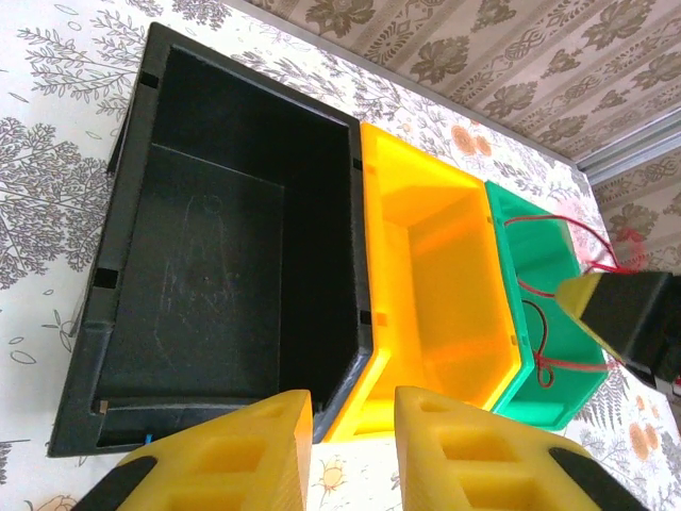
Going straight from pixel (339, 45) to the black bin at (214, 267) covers 30.4 centimeters.
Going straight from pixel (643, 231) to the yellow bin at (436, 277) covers 54.7 centimeters.
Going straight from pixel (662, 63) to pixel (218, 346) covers 63.4 centimeters.
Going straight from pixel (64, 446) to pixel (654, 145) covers 81.6 centimeters.
